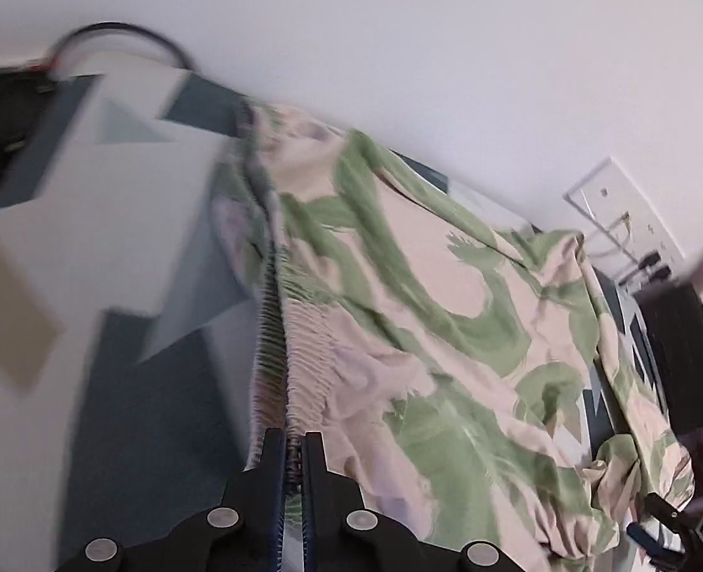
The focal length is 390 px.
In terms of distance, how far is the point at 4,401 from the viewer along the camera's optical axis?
0.110 meters

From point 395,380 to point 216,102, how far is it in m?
0.245

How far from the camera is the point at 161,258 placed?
193mm

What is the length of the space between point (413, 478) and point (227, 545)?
134 mm

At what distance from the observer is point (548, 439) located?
10.22 inches

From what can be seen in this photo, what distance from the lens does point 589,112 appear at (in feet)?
1.068

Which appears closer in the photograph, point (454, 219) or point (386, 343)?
point (386, 343)

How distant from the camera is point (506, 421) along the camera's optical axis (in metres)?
0.245

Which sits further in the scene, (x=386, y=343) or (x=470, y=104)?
(x=470, y=104)

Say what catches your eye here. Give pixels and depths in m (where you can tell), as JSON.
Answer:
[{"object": "garment", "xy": [420, 304], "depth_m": 0.253}, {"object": "worktop", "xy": [140, 393], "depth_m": 0.154}, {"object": "black box", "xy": [687, 355]}]

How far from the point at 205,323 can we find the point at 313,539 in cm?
14.6

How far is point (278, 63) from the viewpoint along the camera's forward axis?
0.283 metres

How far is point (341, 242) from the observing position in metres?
0.247

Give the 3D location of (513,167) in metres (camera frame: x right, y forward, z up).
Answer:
(0.180, 0.393, 0.133)

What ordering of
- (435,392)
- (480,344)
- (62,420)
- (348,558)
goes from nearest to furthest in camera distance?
(348,558) → (62,420) → (435,392) → (480,344)

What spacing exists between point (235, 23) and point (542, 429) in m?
0.391

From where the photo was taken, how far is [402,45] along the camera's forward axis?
0.279 m

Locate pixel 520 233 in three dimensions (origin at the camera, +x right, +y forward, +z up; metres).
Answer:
(0.195, 0.417, 0.064)
